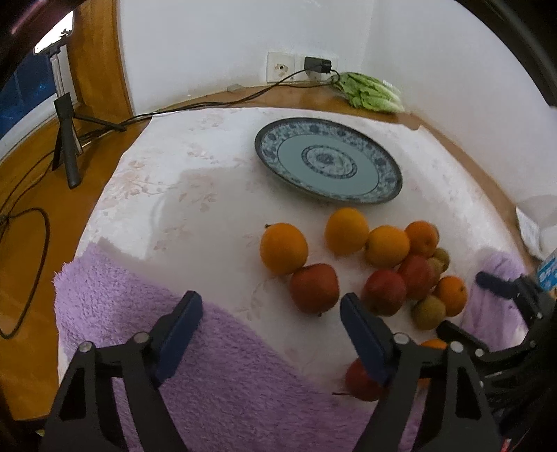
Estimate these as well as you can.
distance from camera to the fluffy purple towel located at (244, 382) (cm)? Around 9.4 cm
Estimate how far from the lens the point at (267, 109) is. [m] Around 0.337 m
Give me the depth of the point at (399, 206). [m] Around 0.205 m
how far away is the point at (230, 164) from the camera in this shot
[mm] Around 219 mm
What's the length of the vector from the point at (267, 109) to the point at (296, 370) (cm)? Around 38.8 cm
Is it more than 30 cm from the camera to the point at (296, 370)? No
